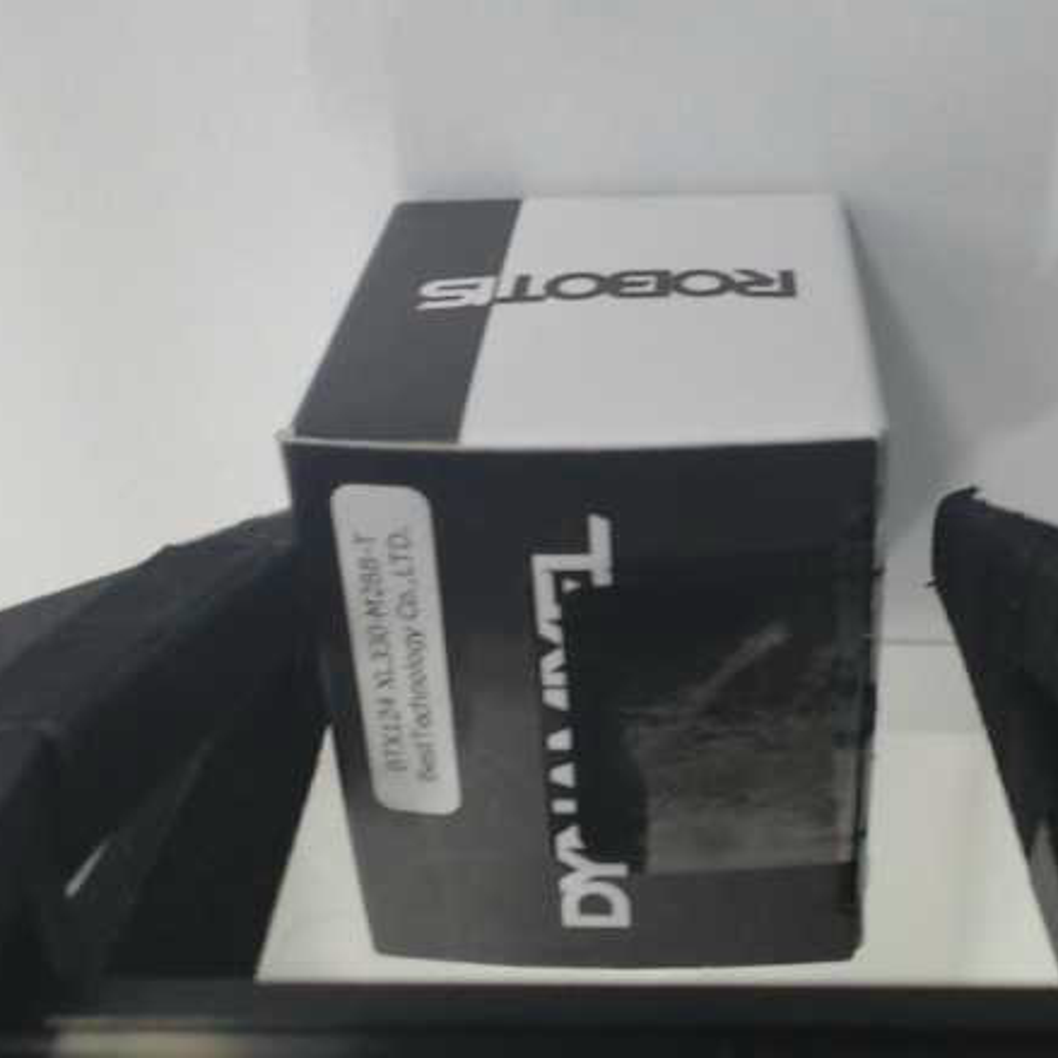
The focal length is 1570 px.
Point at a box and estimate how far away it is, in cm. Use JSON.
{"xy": [586, 432], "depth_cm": 12.6}
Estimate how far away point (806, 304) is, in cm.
14.3
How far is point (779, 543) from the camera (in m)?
0.13
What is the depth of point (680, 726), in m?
0.14
